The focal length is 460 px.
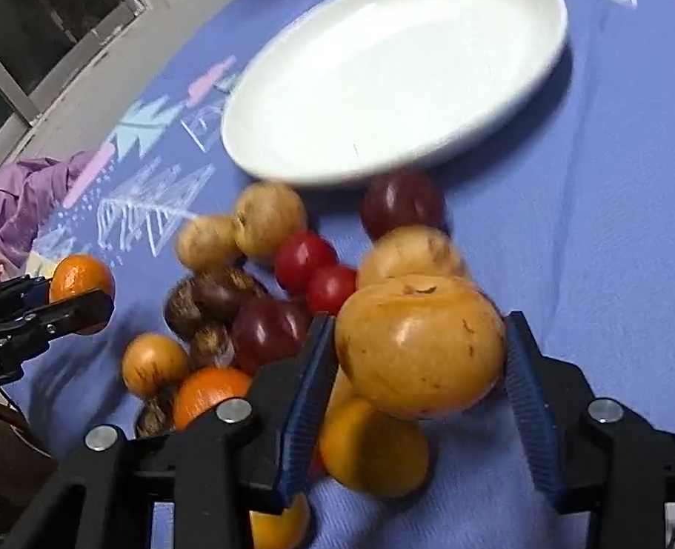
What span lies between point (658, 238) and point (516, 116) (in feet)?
0.374

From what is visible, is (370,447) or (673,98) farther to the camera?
(673,98)

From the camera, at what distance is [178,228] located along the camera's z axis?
0.334 m

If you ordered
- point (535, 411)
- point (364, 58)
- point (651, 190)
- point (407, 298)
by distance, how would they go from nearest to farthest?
point (535, 411) → point (407, 298) → point (651, 190) → point (364, 58)

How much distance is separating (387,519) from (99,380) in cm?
22.3

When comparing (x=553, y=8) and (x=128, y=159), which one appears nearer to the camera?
(x=553, y=8)

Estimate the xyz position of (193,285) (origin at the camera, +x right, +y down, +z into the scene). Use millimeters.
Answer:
(-84, 8, 256)

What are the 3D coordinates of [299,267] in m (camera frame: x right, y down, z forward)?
(-0.018, -0.003, 0.219)

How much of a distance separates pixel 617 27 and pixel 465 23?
118 millimetres

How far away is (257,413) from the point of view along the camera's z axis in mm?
82

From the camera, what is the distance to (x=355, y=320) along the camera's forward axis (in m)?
0.121

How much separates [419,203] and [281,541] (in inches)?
6.02

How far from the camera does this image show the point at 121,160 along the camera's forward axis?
47.9 cm

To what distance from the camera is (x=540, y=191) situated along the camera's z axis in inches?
7.99

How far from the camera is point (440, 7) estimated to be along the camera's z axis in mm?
324

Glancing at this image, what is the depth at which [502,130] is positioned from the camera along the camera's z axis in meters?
0.235

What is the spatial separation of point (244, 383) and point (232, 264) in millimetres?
95

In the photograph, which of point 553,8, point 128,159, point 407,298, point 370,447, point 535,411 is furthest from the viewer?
point 128,159

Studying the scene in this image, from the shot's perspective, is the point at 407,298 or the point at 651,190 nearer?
the point at 407,298

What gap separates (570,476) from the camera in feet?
0.204

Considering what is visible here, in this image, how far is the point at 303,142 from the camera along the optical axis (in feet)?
1.002

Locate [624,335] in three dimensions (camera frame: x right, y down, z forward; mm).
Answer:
(108, 27, 149)

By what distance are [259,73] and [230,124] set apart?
70 millimetres
